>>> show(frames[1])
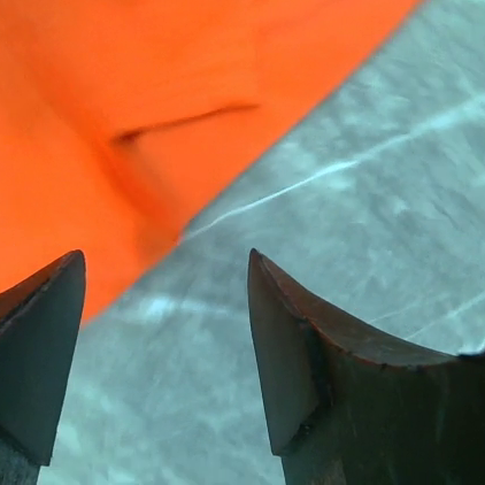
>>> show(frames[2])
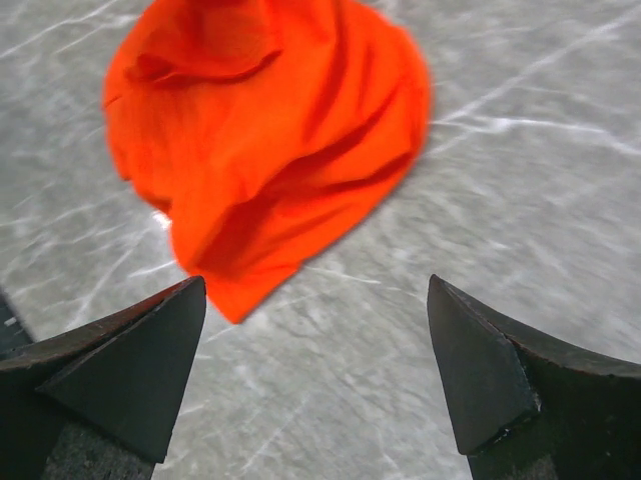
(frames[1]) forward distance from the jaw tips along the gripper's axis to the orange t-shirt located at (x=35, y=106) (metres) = 0.086
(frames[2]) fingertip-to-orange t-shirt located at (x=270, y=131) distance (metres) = 0.166
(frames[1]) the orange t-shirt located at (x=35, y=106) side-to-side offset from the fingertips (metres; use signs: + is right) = -0.062
